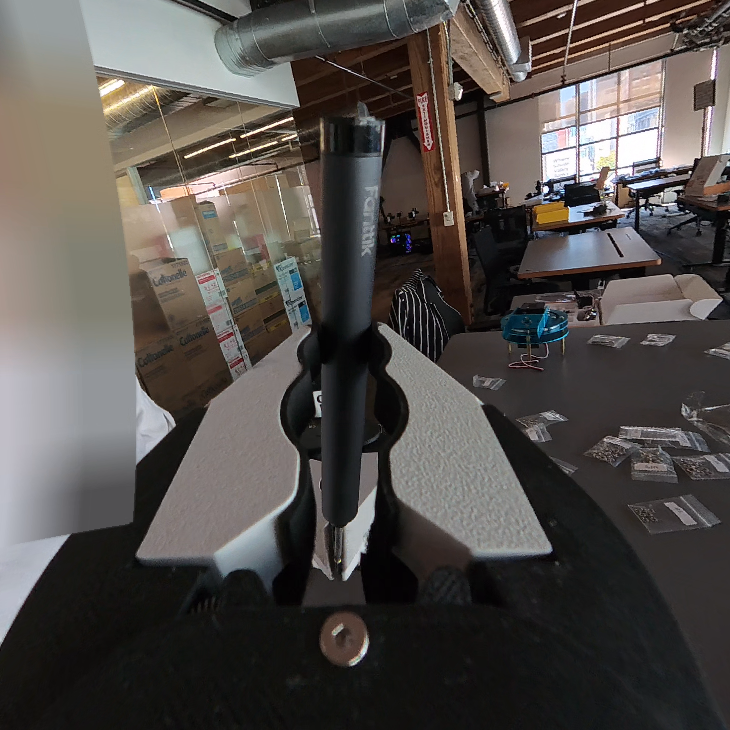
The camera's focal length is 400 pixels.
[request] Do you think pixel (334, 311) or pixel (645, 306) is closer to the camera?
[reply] pixel (334, 311)
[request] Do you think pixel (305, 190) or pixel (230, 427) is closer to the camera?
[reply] pixel (230, 427)
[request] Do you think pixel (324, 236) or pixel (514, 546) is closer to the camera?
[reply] pixel (514, 546)
